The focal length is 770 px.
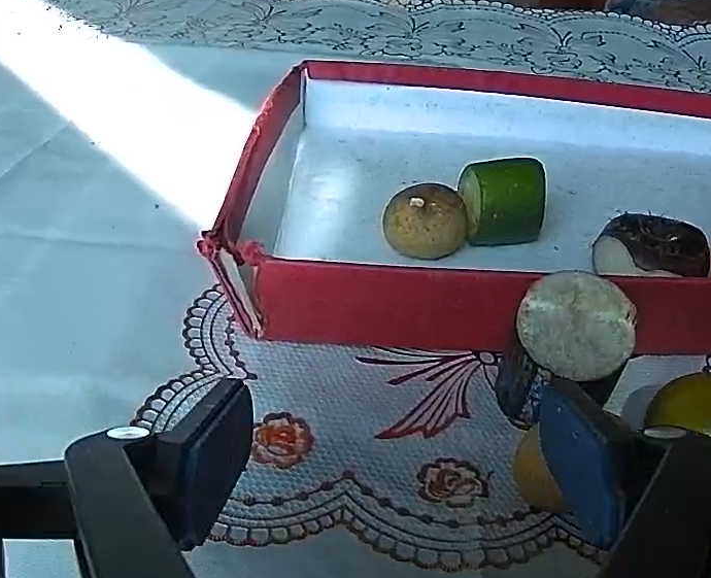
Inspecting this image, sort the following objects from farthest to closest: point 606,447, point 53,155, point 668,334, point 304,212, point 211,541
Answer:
point 53,155, point 304,212, point 668,334, point 211,541, point 606,447

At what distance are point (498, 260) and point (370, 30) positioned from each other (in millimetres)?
347

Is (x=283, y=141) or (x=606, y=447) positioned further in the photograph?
(x=283, y=141)

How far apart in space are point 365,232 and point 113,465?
0.693ft

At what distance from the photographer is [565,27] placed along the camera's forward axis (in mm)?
607

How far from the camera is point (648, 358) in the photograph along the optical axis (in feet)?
0.767

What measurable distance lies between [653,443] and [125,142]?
313 mm

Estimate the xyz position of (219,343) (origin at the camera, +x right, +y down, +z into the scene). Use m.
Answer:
(-0.041, 0.017, 0.233)

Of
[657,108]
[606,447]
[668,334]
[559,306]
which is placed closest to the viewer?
[606,447]

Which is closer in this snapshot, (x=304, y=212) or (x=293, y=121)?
(x=304, y=212)

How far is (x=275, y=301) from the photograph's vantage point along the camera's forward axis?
0.220 m

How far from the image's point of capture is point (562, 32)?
0.595 metres

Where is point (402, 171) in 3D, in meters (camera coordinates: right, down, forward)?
(0.021, -0.053, 0.344)

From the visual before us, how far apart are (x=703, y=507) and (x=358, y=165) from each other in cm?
28.3

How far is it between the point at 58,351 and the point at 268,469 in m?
0.078

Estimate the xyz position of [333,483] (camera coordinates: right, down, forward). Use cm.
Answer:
(-0.6, 4.9, 18.9)

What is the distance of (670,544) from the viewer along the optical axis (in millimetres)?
73

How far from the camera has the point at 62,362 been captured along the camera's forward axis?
0.710 feet

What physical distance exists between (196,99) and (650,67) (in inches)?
13.80

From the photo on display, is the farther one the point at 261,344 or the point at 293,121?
the point at 293,121

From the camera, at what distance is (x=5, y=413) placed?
19.5 cm

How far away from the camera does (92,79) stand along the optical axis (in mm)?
436

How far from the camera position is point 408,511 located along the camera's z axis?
0.600 feet
